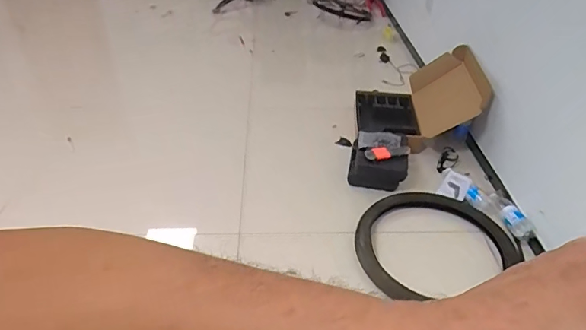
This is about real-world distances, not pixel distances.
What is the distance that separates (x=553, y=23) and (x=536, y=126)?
26.08 inches

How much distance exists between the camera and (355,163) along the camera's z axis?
5.068ft

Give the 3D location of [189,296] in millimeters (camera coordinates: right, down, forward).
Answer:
(-44, 55, 186)

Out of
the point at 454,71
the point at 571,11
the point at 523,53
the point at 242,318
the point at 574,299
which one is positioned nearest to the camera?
the point at 574,299

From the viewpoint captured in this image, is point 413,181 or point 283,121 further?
point 283,121

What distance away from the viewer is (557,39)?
2.11m

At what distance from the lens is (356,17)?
261.1cm

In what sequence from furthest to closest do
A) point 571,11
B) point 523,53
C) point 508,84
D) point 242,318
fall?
point 508,84 > point 523,53 > point 571,11 > point 242,318

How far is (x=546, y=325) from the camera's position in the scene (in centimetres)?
14.1

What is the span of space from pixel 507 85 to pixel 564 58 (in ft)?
1.04

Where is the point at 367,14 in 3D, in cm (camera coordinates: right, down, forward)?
(45.3, -91.4, 267.7)

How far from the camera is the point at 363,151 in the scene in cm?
155.0

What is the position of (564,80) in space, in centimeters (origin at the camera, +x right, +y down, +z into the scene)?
(138.0, -42.8, 225.2)

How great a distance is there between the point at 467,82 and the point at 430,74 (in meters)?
0.15

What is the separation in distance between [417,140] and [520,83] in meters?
1.11

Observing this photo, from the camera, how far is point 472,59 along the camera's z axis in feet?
6.04

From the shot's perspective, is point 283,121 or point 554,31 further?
point 554,31

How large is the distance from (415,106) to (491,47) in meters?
0.70

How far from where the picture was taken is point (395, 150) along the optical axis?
1.51 metres

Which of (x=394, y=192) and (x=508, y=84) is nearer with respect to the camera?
(x=394, y=192)

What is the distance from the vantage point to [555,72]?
222.4 cm

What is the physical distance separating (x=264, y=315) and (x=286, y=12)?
8.656 ft

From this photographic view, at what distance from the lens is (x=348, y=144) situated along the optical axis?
70.61 inches
